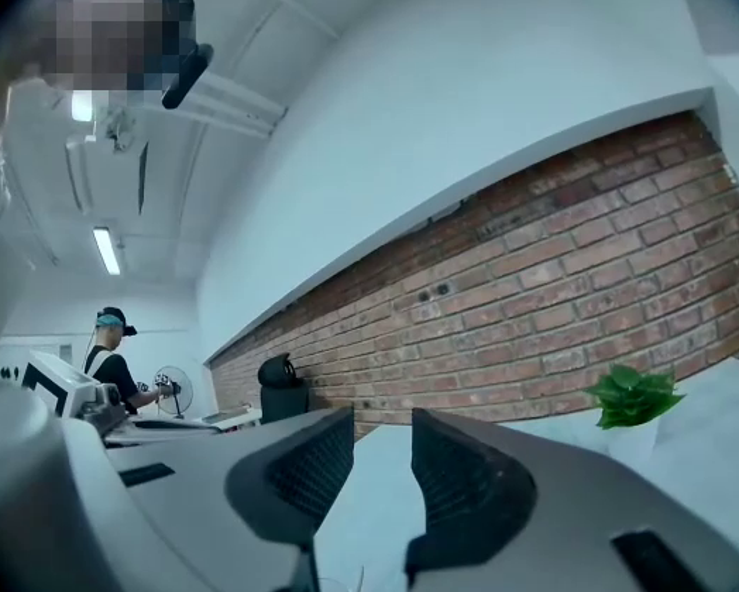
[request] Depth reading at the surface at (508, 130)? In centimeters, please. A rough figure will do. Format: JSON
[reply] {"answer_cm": 38}
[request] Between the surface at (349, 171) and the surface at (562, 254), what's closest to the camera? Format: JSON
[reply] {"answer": "surface at (562, 254)"}
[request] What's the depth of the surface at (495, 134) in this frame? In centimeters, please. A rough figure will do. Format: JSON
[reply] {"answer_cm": 41}
